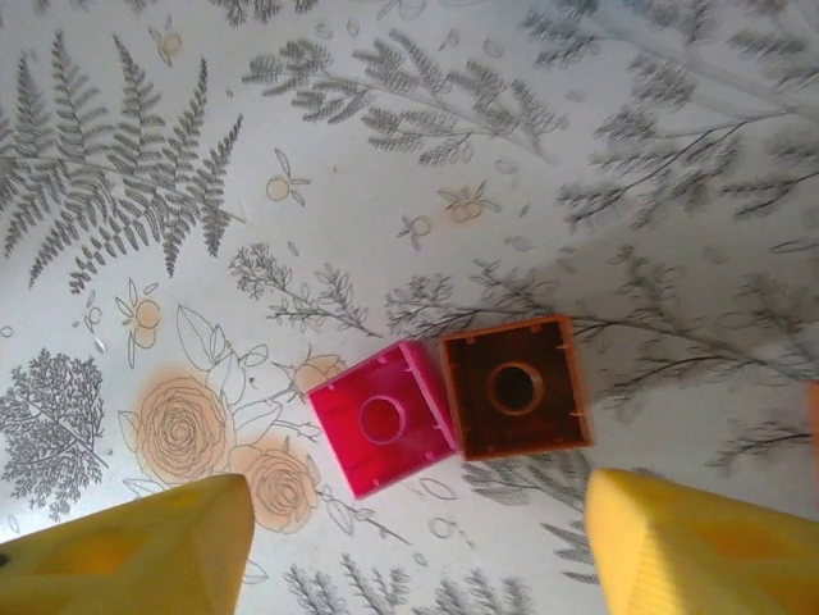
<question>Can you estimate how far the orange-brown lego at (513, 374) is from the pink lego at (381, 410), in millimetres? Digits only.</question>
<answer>36</answer>
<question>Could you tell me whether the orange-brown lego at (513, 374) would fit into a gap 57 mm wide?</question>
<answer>Yes</answer>
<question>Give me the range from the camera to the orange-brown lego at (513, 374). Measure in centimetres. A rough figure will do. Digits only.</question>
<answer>13</answer>
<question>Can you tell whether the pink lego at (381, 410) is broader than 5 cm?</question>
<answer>No</answer>
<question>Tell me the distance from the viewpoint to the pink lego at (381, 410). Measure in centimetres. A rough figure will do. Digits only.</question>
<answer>13</answer>
